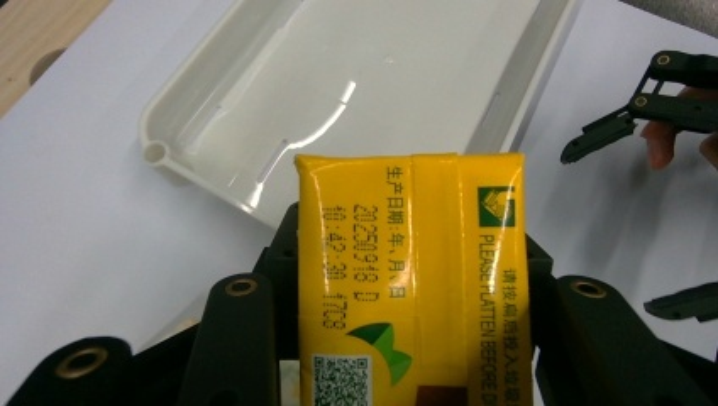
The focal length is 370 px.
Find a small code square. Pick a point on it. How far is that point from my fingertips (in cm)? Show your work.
Where the fingertips would meet: pixel (390, 227), depth ≈ 11.4 cm
Small code square: pixel (342, 373), depth ≈ 6.6 cm
Forward = object depth − fingertip depth = 6.6 − 11.4 = -4.8 cm
Right of the fingertips ≈ -1.2 cm
Down from the fingertips ≈ 2.3 cm
Straight-line distance = √(forward² + right² + down²) = √((-4.8)² + (-1.2)² + 2.3²) = 5.5 cm
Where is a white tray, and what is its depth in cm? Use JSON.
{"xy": [339, 78], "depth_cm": 28.2}
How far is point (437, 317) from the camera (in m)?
0.066
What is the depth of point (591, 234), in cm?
25.9
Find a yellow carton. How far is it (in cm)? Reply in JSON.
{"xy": [415, 279], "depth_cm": 6.7}
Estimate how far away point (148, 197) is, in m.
0.243
